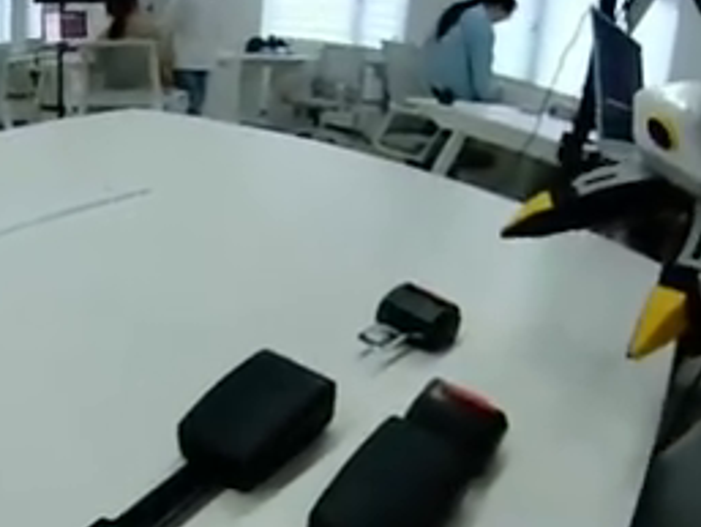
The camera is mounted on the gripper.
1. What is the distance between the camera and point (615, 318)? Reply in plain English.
Measured from the camera, point (615, 318) is 51.1 cm away.
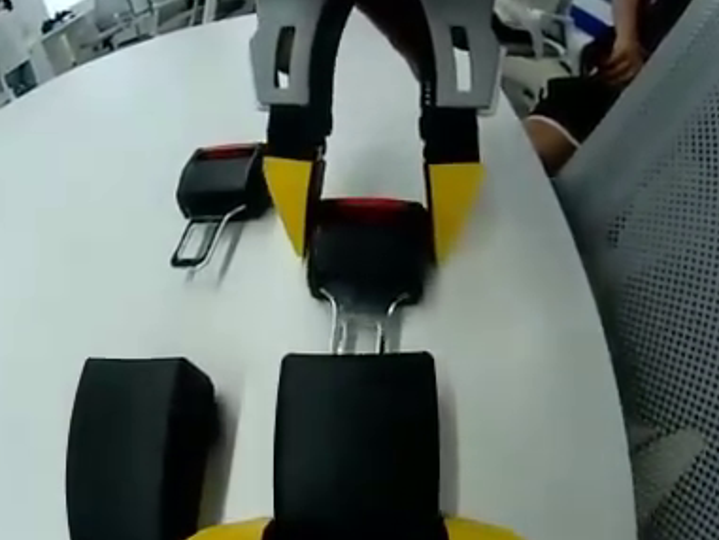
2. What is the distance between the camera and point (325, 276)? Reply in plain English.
Measured from the camera, point (325, 276) is 16.7 cm away.
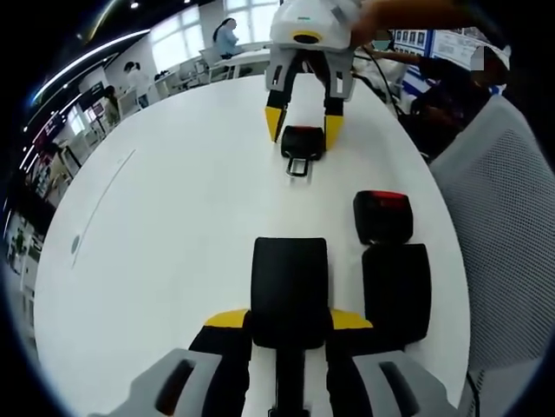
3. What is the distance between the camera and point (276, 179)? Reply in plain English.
Measured from the camera, point (276, 179) is 19.8 cm away.
